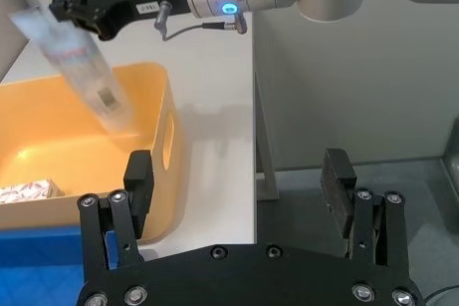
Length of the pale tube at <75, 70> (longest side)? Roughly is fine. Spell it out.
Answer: one hundred sixty-one millimetres
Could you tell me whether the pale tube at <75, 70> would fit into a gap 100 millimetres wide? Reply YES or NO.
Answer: YES
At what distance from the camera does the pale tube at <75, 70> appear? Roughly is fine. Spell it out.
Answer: four hundred three millimetres
